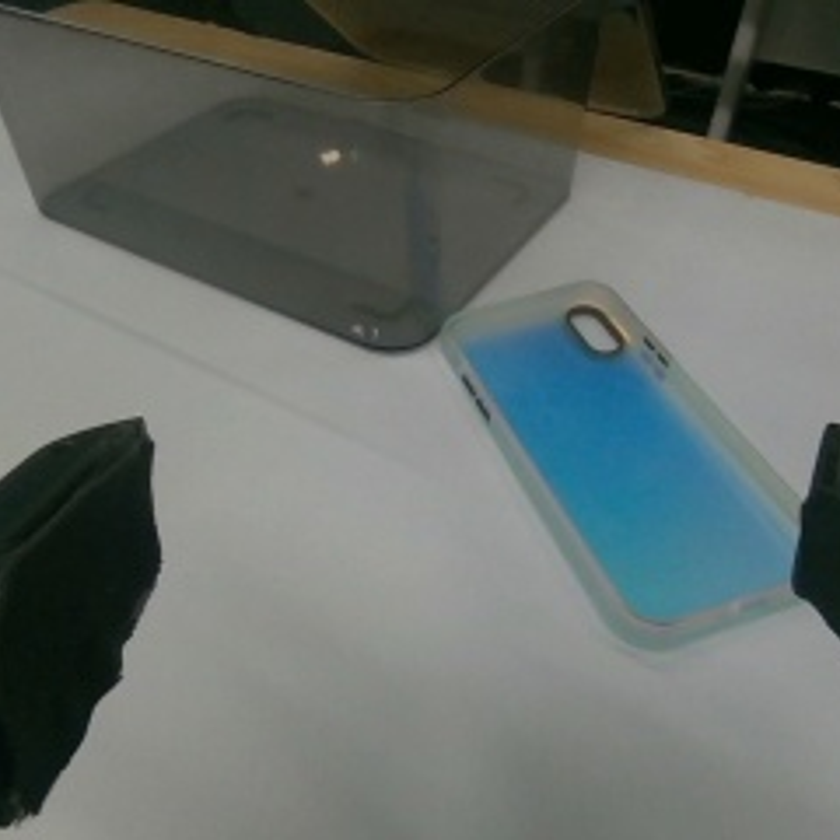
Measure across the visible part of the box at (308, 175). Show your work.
Actual size ≈ 25.1 cm
Edges: (26, 175), (572, 175)
Size in pixels = 572 - 26 = 546 px
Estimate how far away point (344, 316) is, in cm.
28.8
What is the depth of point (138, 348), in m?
0.297
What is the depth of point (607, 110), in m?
0.479
